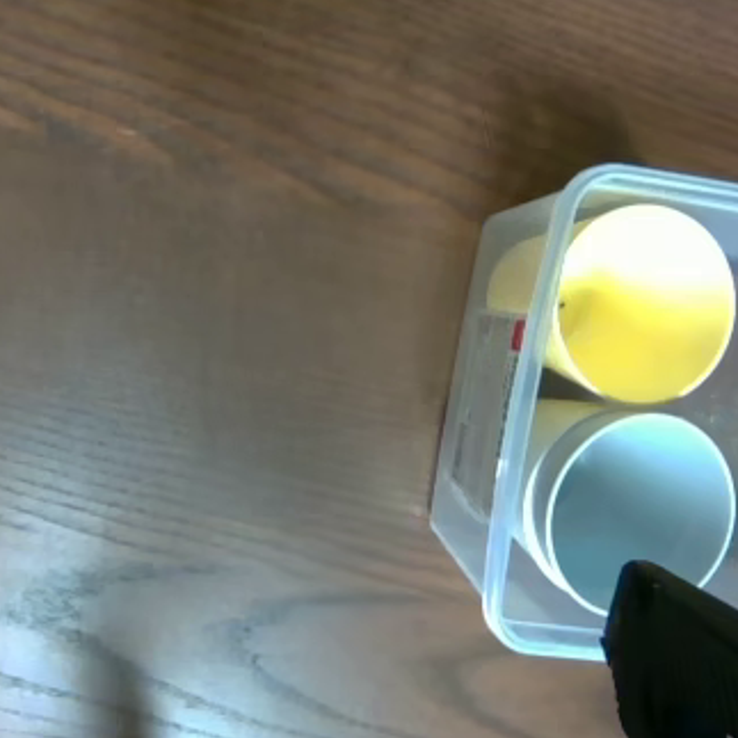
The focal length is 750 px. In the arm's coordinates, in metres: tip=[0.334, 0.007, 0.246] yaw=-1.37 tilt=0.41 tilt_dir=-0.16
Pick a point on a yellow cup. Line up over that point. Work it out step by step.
Yellow cup: at (645, 291)
Spot straight below the gripper: (180, 371)
Error right in the image ≈ 0.197 m
Error up in the image ≈ 0.040 m
Image right, in the arm's axes = (cos(yaw), sin(yaw)) = (cos(-1.37), sin(-1.37)) = (0.199, -0.980)
Image up, in the arm's axes = (-sin(yaw), cos(yaw)) = (0.980, 0.199)
Move = error right × image right + error up × image up = 0.197 × (0.199, -0.980) + 0.040 × (0.980, 0.199) = (0.078, -0.185) m
New position = tip + move = (0.334, 0.007) + (0.078, -0.185) = (0.412, -0.178) m
Length of the move = √(0.078² + (-0.185)²) = 0.201 m
Already lined up (within 0.02 m)? 0.201 ≥ 0.02, so no
